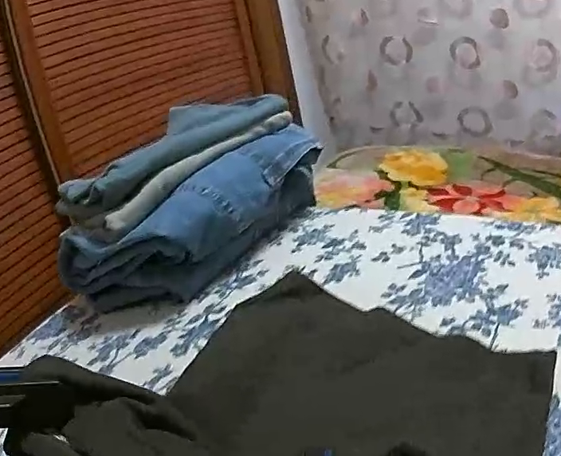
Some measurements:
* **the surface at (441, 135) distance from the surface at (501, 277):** 1.9m
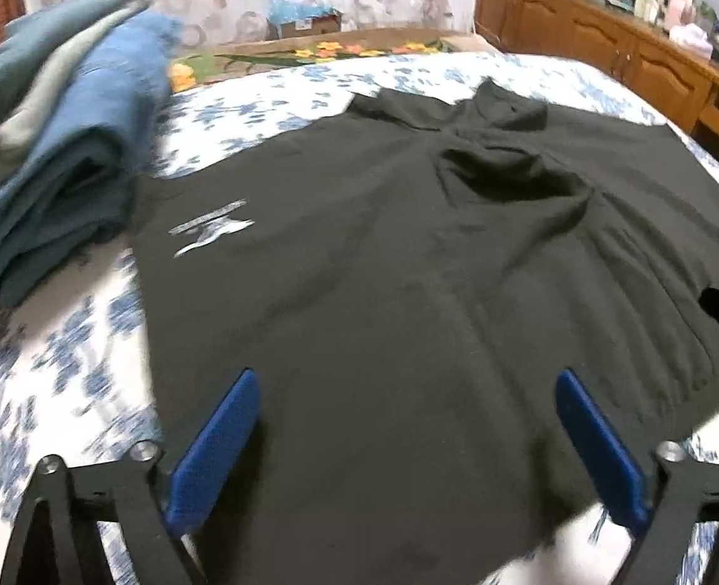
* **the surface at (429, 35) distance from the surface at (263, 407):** 1.5m
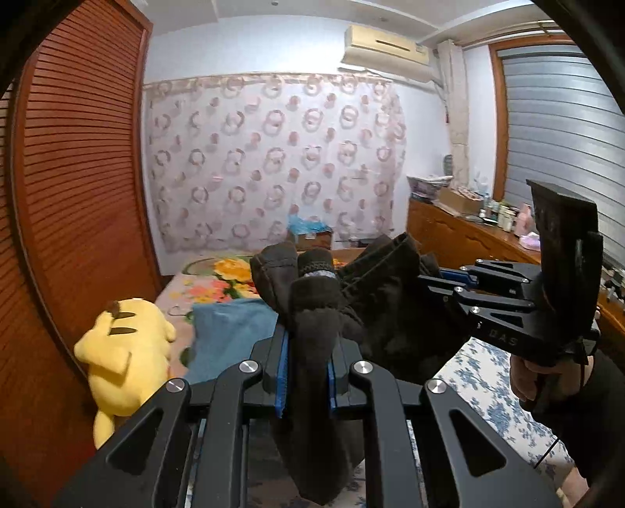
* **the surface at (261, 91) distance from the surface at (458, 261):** 2.0m
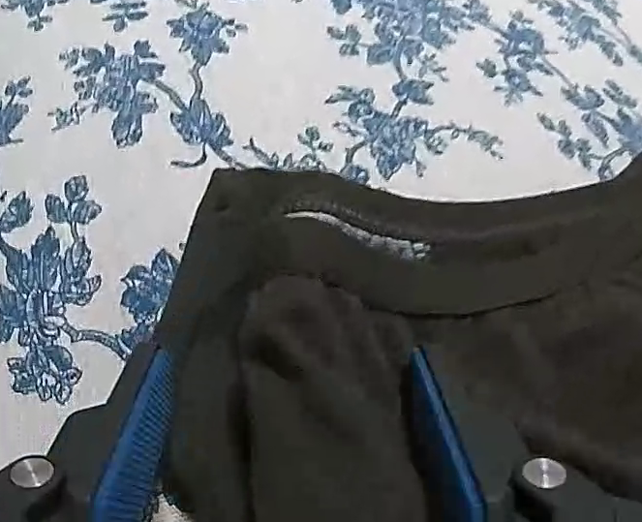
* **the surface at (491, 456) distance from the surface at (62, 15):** 0.2m
